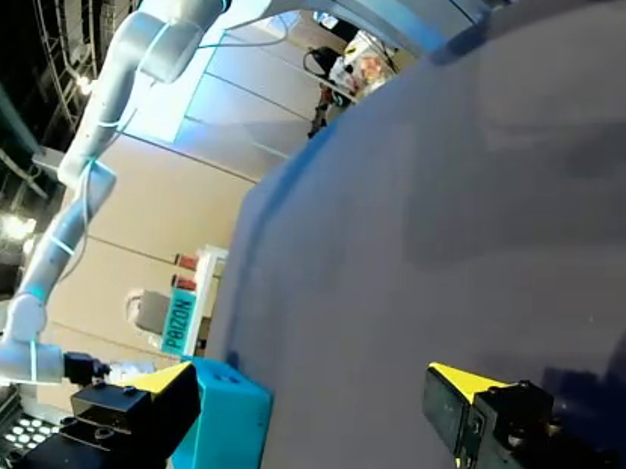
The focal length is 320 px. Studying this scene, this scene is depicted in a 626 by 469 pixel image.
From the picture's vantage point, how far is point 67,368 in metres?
0.53

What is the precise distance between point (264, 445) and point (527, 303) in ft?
1.81

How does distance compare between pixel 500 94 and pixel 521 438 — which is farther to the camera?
pixel 500 94

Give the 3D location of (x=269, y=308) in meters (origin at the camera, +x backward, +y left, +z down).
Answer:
(-0.727, 0.102, 0.172)

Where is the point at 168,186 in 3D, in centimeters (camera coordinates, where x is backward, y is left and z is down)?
(-222.4, 109.3, -37.3)

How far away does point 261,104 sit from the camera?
2653 millimetres

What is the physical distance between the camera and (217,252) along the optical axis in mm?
1946

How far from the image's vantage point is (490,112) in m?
0.34

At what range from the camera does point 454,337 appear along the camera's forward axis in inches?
11.65

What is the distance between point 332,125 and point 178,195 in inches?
72.74

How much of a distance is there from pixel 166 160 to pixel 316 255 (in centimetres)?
203.5

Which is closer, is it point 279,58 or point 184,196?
point 184,196

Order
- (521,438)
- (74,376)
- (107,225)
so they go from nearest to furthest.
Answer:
(521,438), (74,376), (107,225)

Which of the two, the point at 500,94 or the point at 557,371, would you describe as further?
the point at 500,94

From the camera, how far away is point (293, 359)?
0.56 metres

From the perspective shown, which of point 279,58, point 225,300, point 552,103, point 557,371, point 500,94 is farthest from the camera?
point 279,58

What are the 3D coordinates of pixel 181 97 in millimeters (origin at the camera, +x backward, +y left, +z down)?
(-1911, 893, -947)

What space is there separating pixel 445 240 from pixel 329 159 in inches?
16.30

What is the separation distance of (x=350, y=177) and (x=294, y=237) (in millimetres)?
212

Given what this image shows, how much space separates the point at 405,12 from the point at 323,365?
829 mm

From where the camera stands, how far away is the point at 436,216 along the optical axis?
1.234ft

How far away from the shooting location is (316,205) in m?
0.69

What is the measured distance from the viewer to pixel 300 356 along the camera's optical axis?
541 mm
